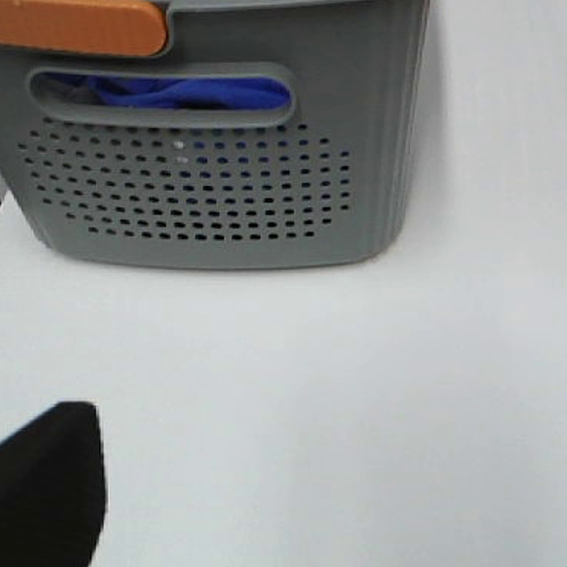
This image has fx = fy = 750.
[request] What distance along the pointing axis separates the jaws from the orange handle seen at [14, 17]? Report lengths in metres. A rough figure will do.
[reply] 0.22 metres
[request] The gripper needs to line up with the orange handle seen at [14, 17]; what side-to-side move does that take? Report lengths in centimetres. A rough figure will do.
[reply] 13 centimetres to the left
